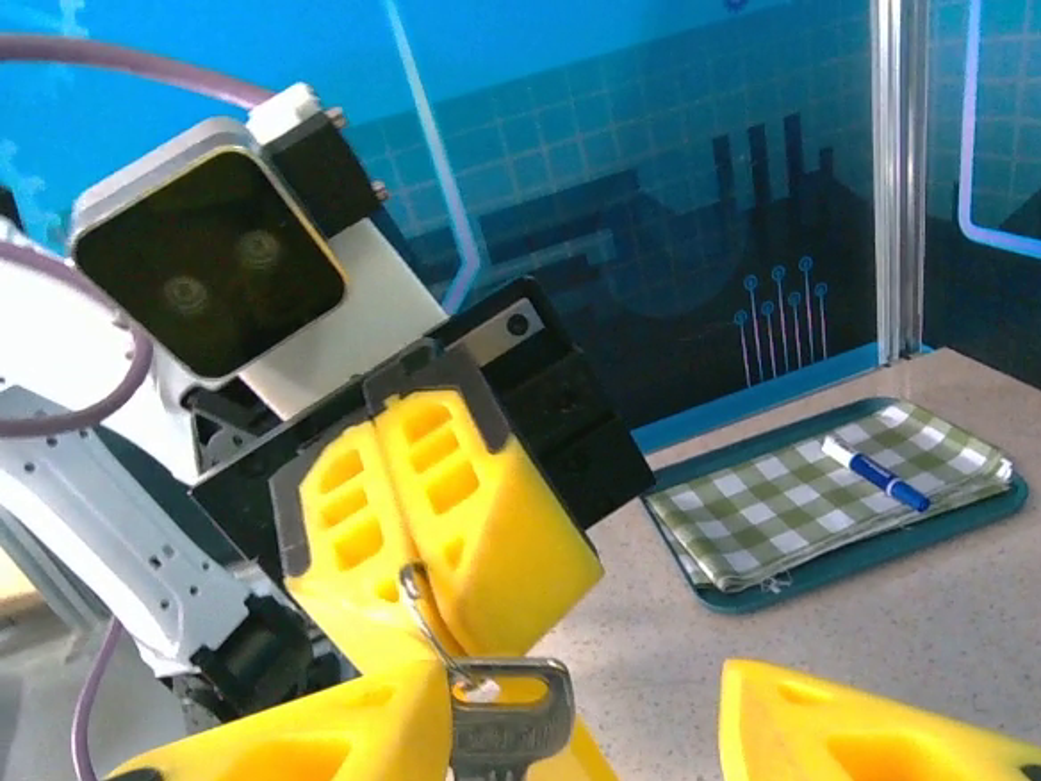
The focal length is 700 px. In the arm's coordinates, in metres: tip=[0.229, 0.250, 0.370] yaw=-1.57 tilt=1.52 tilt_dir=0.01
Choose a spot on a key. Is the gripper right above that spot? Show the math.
Key: at (512, 699)
Spot straight below the gripper: below the image
Offset right in the image ≈ -0.013 m
Offset up in the image ≈ 0.009 m
Image right, in the arm's axes = (cos(yaw), sin(yaw)) = (cos(-1.57), sin(-1.57)) = (0.001, -1.000)
Image up, in the arm's axes = (-sin(yaw), cos(yaw)) = (1.000, 0.001)
Move = offset right × image right + offset up × image up = -0.013 × (0.001, -1.000) + 0.009 × (1.000, 0.001) = (0.009, 0.013) m
Target = tip + move = (0.229, 0.250) + (0.009, 0.013) = (0.238, 0.263) m
Distance to move = √(0.009² + 0.013²) = 0.016 m
Lined up (within 0.02 m)? 0.016 < 0.02, so yes
